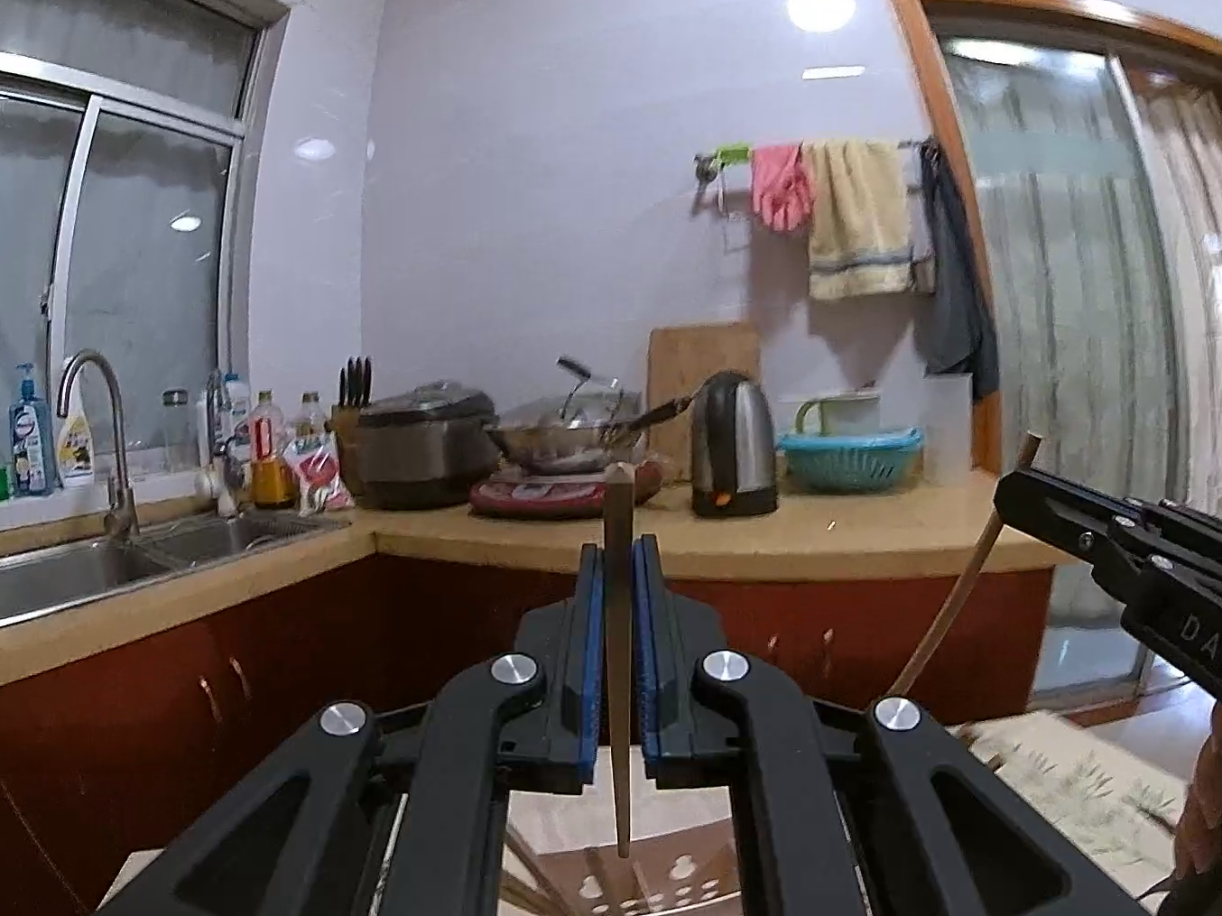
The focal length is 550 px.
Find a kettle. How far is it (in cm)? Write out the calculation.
Location: (735, 467)
Edge pixels: (691, 445), (774, 442)
Apparent size = √((774 − 691)² + (445 − 442)²) = 83 px
Real size ≈ 13.8 cm
Distance = focal length × real size ÷ apparent size = 550 × 13.8 ÷ 83 = 91.4 cm
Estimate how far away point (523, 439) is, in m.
1.011
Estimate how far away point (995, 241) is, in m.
1.200
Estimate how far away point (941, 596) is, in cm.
61.1
